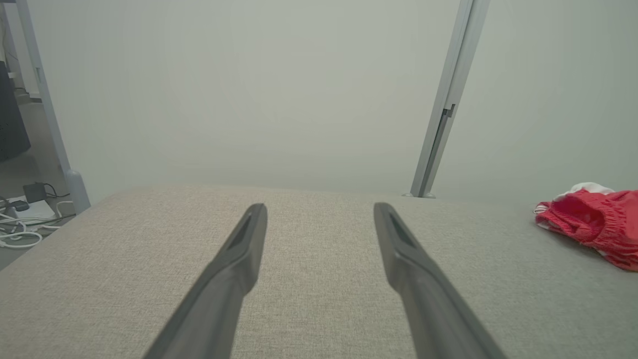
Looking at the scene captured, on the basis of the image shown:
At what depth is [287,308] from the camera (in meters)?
0.232

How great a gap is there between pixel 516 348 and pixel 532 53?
74.6 cm

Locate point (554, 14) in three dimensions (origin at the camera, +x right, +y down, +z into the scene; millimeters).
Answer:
(570, -403, 629)

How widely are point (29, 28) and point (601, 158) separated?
1.532 m

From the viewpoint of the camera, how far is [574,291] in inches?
10.71

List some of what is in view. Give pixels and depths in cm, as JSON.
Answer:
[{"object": "garment", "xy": [618, 226], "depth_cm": 31.5}, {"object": "power strip", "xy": [38, 210], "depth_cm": 95.9}]

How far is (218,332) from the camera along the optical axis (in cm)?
6.2

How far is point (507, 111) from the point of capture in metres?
0.716

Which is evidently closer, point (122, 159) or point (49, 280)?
point (49, 280)

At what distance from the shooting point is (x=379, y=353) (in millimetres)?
199

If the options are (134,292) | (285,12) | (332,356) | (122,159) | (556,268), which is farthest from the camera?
(122,159)

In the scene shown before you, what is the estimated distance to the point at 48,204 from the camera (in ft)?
3.297

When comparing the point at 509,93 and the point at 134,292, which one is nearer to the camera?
the point at 134,292

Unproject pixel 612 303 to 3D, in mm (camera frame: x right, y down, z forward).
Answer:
(314, 132, 260)

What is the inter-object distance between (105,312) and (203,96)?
21.87 inches

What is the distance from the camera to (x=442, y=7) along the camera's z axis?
0.619m

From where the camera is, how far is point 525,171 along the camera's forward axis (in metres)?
0.785

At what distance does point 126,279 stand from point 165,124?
0.534 m
